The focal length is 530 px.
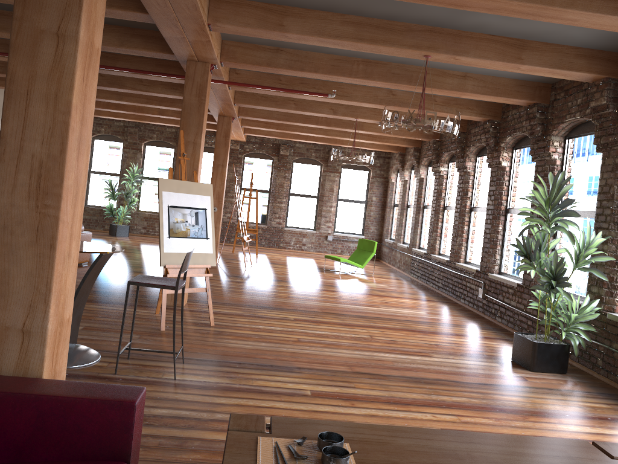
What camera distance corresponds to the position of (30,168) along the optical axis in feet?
7.58

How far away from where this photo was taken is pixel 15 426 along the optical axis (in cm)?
210

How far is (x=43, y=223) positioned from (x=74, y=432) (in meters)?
0.87

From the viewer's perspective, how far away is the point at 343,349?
555 cm

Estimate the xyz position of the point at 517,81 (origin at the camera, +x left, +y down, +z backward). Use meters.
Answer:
(-2.74, -1.65, -7.03)

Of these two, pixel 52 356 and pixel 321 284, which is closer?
pixel 52 356

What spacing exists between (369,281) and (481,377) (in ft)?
19.8

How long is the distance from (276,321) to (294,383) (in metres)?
2.20

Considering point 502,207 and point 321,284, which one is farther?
point 321,284

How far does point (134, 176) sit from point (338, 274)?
6.79 metres

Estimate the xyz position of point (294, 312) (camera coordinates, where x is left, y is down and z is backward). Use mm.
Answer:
(191, 1406, -7181)

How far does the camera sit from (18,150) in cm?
230

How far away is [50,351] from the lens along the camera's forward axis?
7.79 ft

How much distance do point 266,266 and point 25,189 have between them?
9.52m

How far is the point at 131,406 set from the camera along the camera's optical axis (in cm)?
213

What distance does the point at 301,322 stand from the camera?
661cm

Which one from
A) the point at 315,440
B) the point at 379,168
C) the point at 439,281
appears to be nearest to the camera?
the point at 315,440

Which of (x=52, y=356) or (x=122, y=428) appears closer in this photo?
(x=122, y=428)

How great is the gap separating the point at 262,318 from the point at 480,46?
3.95 meters

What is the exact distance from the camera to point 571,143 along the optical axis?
687 cm

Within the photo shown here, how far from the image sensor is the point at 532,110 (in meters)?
7.14

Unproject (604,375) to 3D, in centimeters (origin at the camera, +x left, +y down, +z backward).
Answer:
(-301, 171, -546)

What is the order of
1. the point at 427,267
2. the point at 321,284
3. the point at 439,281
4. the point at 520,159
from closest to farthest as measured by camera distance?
the point at 520,159
the point at 321,284
the point at 439,281
the point at 427,267
